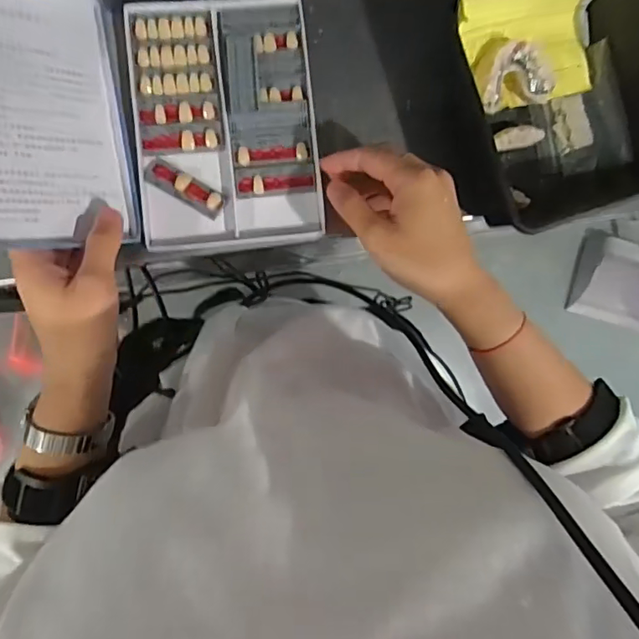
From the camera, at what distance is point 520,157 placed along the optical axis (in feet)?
1.405

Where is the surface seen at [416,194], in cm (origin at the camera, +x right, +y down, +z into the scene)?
(6.2, -8.1, 33.4)

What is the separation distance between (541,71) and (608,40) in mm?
64

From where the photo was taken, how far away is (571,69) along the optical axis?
1.377 feet

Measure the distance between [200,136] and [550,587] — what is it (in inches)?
13.84

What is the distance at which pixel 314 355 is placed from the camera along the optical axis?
1.249 ft

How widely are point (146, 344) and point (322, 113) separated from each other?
27.4cm

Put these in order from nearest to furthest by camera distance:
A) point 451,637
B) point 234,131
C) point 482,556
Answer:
1. point 451,637
2. point 482,556
3. point 234,131

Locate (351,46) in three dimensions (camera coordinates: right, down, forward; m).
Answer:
(0.025, -0.220, 0.409)

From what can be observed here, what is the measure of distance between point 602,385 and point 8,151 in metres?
0.429

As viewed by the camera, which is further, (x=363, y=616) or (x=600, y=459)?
(x=600, y=459)

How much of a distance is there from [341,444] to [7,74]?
329mm

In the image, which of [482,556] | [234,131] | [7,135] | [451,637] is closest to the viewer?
[451,637]

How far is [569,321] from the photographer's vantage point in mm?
1478

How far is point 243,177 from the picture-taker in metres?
0.395

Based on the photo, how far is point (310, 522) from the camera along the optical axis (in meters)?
0.224

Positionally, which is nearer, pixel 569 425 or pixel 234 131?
pixel 569 425

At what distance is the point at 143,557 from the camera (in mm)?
214

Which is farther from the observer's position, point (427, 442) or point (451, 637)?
point (427, 442)

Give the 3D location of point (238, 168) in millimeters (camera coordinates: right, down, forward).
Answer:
(-63, -117, 396)

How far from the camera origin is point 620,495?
0.339 m

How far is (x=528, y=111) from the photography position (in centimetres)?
43.1

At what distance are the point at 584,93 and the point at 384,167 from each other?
0.215m
